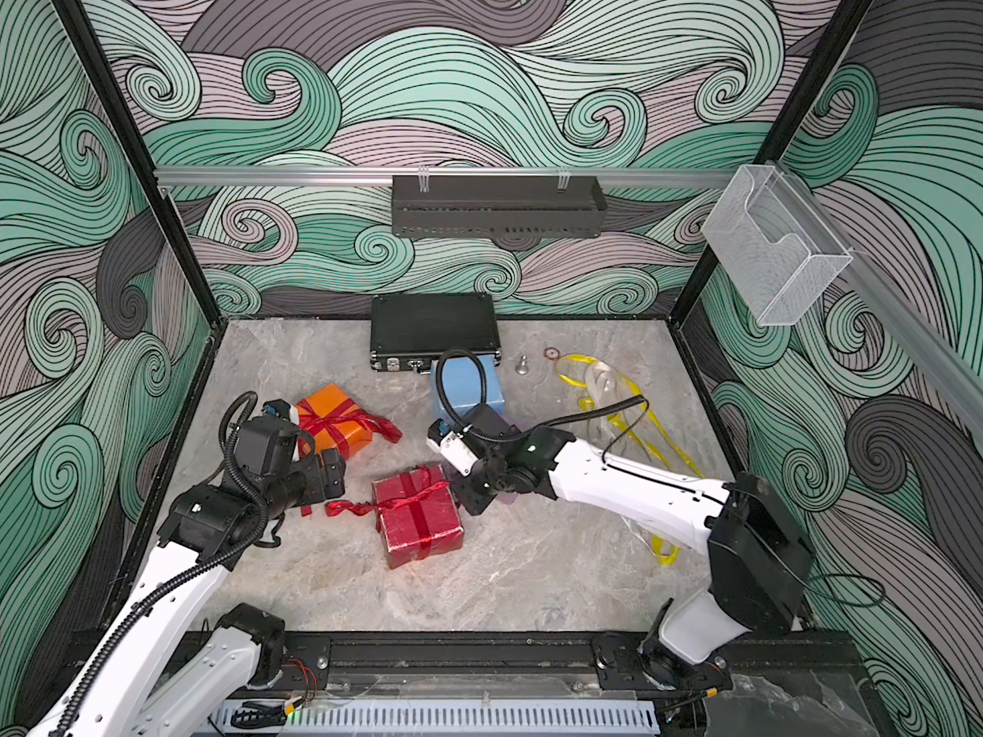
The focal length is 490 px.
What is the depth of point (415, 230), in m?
1.062
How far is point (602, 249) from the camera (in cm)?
113.0
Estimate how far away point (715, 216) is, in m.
0.974
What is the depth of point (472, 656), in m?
0.760
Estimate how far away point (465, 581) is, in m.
0.833
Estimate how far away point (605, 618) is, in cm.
79.7
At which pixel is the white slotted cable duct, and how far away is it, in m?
(564, 715), 0.708 m
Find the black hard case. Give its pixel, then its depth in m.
(420, 330), 1.161 m
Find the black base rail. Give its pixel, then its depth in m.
(338, 652), 0.769 m
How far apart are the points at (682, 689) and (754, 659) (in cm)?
19.7
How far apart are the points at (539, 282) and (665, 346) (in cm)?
34.1
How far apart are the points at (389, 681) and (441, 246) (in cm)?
84.2
